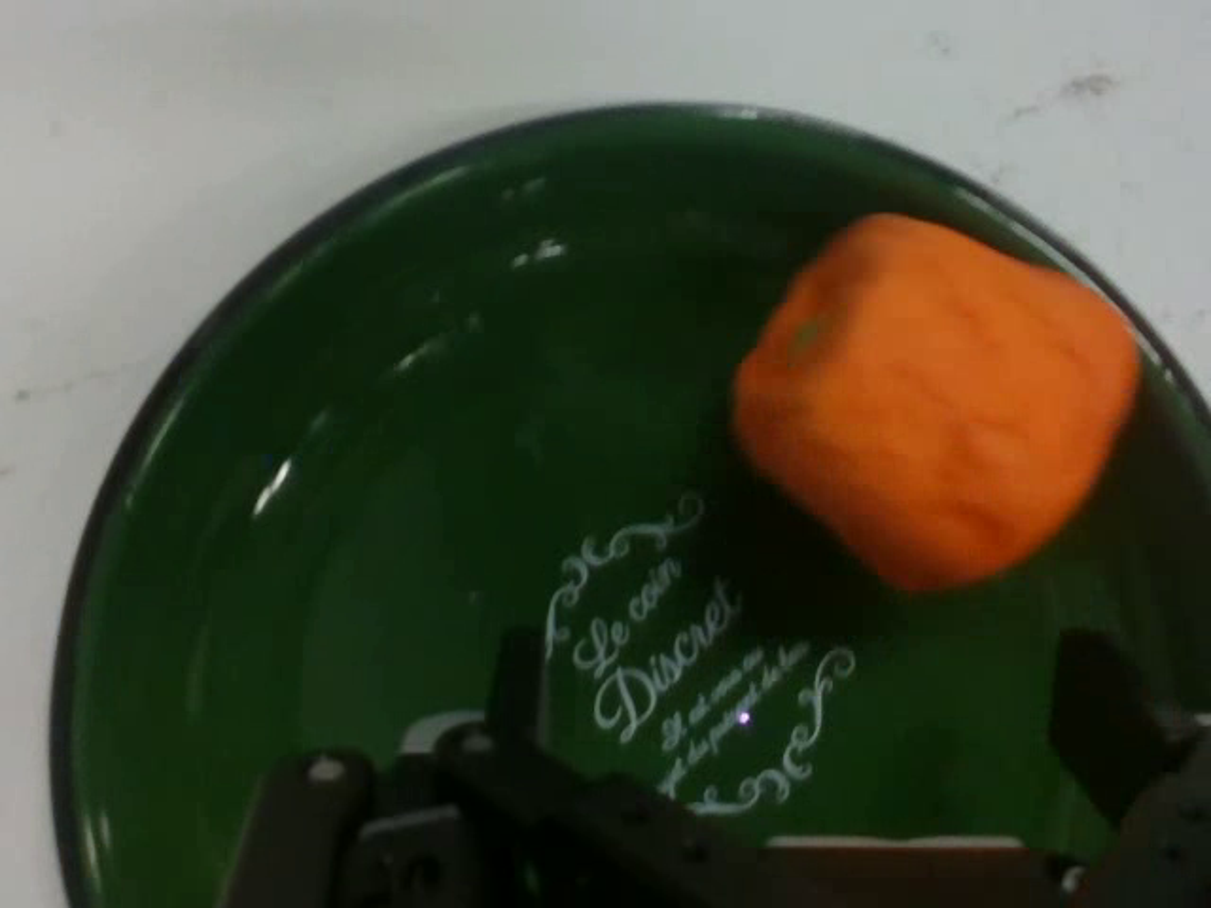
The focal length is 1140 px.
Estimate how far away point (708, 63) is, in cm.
25.9
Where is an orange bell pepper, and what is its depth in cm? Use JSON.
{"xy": [937, 398], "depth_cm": 17.8}
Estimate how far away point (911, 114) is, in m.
0.255
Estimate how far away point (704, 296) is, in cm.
24.1
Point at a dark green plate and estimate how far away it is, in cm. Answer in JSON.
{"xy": [324, 568], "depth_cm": 23.3}
